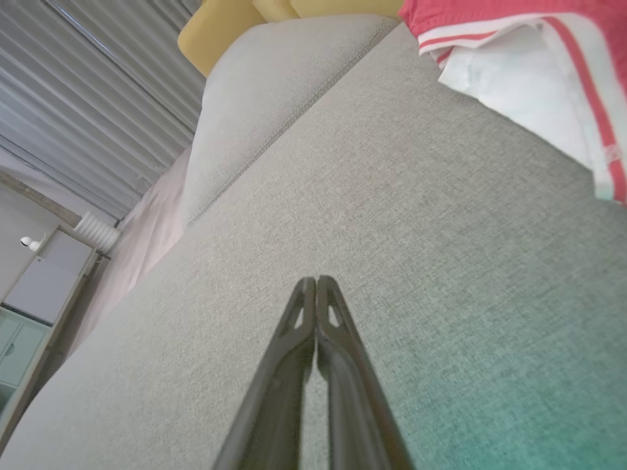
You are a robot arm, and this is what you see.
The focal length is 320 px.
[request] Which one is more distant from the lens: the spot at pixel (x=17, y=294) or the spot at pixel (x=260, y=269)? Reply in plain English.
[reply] That's the spot at pixel (x=17, y=294).
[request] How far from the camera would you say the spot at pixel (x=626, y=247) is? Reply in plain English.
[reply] The depth is 4.0 inches.
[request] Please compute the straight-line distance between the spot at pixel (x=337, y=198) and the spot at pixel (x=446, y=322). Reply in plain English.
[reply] About 4.5 inches apart.
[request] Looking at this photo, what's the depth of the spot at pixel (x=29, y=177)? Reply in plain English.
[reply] Looks like 125.5 inches.
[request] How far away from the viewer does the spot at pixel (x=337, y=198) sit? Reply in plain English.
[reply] Looks like 8.4 inches.
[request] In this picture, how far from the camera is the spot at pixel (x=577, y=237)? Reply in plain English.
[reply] 4.5 inches, roughly.
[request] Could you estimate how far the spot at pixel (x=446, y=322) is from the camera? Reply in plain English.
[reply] About 4.9 inches.
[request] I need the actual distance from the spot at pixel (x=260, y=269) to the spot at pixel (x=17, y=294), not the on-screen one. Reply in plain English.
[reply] 102.3 inches
